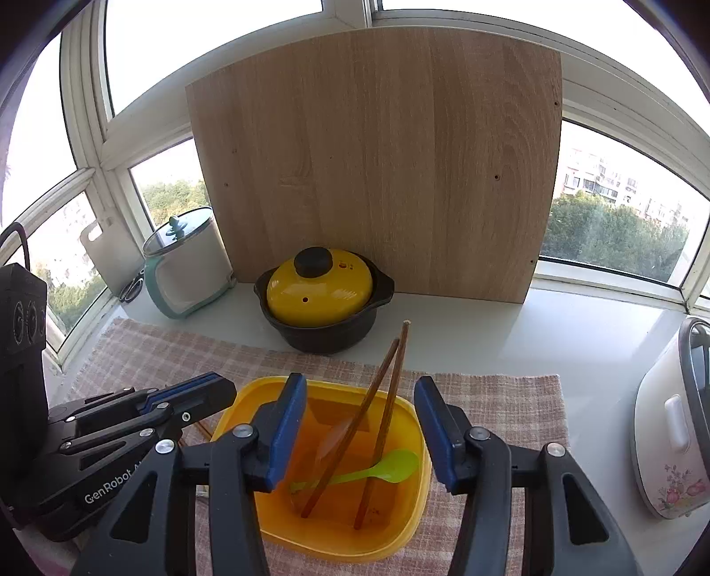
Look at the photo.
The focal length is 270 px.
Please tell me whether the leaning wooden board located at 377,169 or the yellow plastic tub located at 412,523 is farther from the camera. the leaning wooden board
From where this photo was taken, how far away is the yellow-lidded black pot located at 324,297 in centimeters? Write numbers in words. thirty-three centimetres
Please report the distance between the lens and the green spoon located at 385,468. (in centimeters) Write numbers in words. seventeen centimetres
